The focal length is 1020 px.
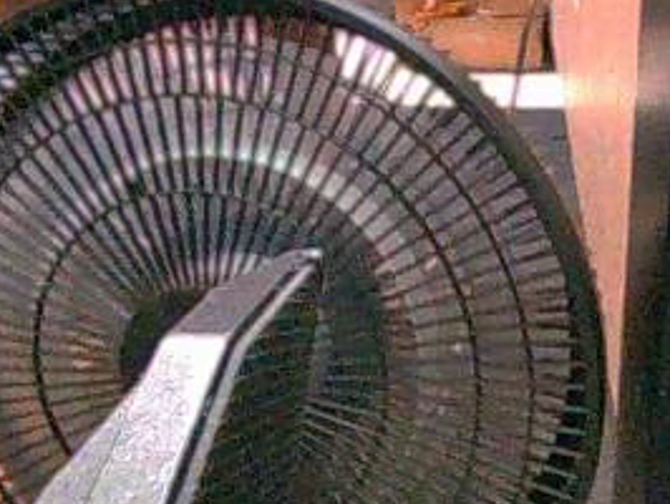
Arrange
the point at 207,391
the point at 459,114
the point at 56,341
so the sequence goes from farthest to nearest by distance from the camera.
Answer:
the point at 56,341
the point at 459,114
the point at 207,391

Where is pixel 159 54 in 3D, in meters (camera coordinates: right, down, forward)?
(-0.072, -0.083, 0.441)

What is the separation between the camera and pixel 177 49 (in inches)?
17.21

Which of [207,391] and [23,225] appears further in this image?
[23,225]

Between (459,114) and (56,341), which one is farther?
(56,341)

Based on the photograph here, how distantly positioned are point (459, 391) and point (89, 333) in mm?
168

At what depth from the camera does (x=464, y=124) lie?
404 millimetres

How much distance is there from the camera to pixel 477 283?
42.6 centimetres

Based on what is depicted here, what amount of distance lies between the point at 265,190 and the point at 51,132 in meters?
0.099

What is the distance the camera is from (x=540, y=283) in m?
0.418

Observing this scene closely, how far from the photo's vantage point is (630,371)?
386 mm

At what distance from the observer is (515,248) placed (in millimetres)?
416

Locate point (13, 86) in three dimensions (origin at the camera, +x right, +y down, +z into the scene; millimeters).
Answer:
(-136, -72, 467)

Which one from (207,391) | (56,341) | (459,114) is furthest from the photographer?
(56,341)

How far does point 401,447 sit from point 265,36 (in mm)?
185

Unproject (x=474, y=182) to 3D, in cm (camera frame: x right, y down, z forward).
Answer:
(5.6, -2.8, 41.1)

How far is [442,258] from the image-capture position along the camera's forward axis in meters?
0.427

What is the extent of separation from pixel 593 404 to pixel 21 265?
259 millimetres

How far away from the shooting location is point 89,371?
494 mm

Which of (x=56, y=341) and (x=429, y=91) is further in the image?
(x=56, y=341)

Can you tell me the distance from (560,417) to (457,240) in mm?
89

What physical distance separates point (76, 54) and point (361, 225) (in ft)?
0.466

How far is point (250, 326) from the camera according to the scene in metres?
0.092
